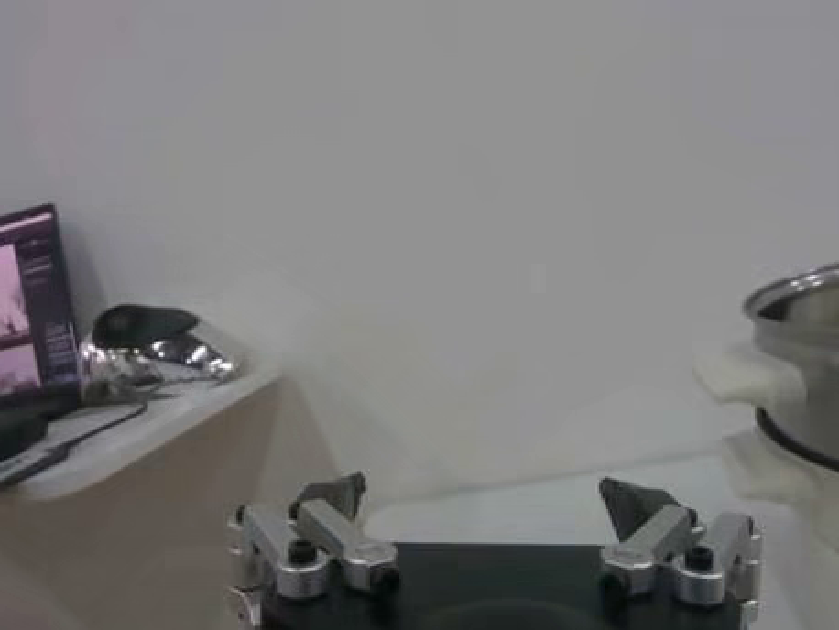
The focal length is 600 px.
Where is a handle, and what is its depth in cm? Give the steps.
Location: (740, 376)
Endpoints: (694, 366), (803, 383)
Apparent size = sqrt((803 - 694)^2 + (383 - 366)^2) = 110 px
Physical size ≈ 6.0 cm
Depth = focal length * physical size / apparent size = 600 * 6.0 / 110 = 32.7 cm
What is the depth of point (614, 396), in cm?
69.7
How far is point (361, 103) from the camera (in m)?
0.693
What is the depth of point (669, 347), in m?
0.678
